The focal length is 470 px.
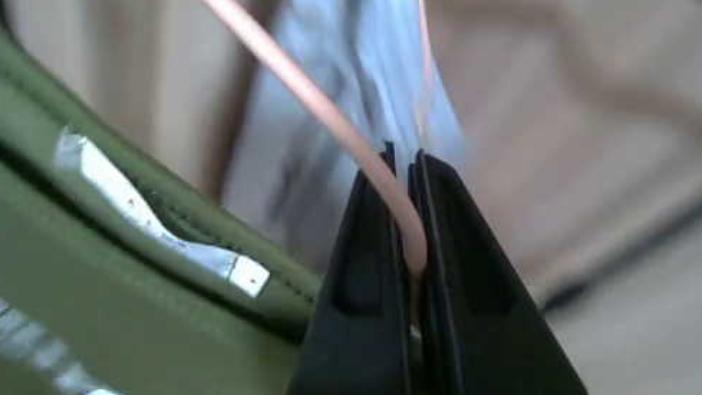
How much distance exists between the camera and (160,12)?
716 millimetres

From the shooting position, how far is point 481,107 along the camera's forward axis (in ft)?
1.988

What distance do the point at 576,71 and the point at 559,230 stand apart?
24.1 centimetres

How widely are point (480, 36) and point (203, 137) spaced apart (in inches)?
17.52

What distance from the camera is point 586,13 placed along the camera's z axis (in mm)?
478

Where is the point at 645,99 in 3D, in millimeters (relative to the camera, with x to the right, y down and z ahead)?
(339, -112, 512)

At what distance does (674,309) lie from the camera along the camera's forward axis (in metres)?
0.716

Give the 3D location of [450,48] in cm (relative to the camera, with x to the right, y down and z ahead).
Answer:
(12.3, -18.2, 55.9)

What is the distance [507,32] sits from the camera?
512 mm

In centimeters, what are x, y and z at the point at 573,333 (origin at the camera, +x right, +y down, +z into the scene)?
(40.9, 25.0, 83.1)

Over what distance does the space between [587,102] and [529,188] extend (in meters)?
0.153

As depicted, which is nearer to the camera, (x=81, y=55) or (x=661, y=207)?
(x=661, y=207)

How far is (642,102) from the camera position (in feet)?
1.686

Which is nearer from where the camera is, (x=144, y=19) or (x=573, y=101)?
(x=573, y=101)

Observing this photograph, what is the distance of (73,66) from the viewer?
2.647 feet

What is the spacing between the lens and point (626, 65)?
1.665 ft

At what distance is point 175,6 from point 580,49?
55.6 centimetres

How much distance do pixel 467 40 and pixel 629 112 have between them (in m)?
0.209

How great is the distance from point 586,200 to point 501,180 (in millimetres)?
120

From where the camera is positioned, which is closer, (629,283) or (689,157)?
(689,157)

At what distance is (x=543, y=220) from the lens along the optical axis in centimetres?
67.4
